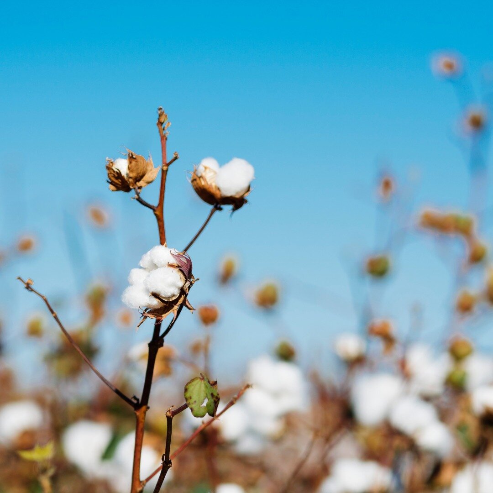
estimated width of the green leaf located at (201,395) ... 3.0 centimeters.
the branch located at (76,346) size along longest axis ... 13.1 centimeters.
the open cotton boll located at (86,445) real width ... 6.7 centimeters.
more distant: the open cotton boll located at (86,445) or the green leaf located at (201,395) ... The open cotton boll.
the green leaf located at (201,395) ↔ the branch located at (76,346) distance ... 10.1 centimeters.
